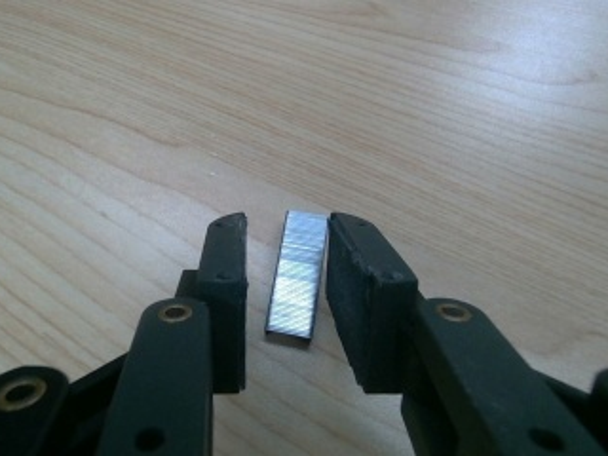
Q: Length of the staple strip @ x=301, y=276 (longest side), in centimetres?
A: 3.3
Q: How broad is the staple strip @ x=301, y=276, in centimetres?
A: 1.2
